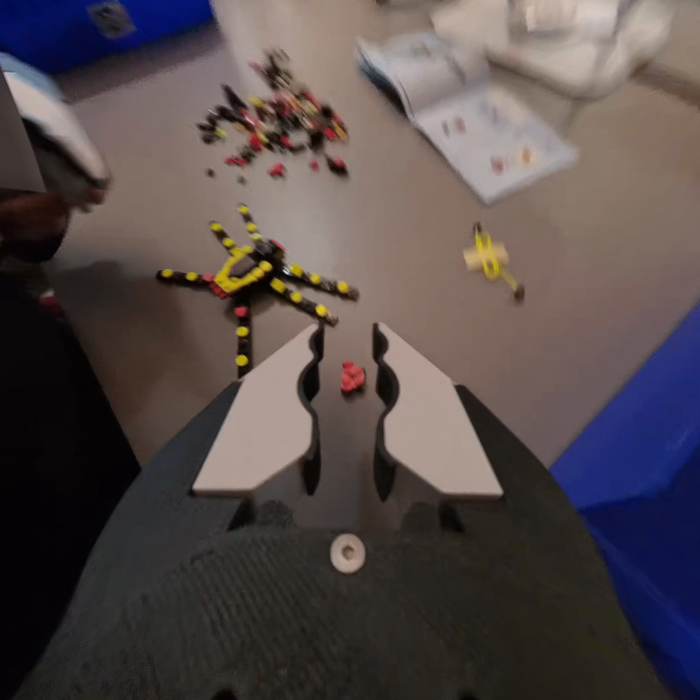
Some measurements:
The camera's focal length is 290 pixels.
the point at x=115, y=482 z-depth	19.8 cm
further back: the point at x=607, y=43 or the point at x=407, y=179	the point at x=607, y=43
real distance the point at x=115, y=482 to the point at x=88, y=636	20.1 cm
range to the point at x=520, y=30	33.8 cm
lens-to-point at x=22, y=632 distance	14.4 cm
distance from camera to the point at x=460, y=159	28.0 cm
depth of the point at x=88, y=636	4.4 cm
distance the point at x=460, y=159 to the point at x=22, y=632	43.8 cm
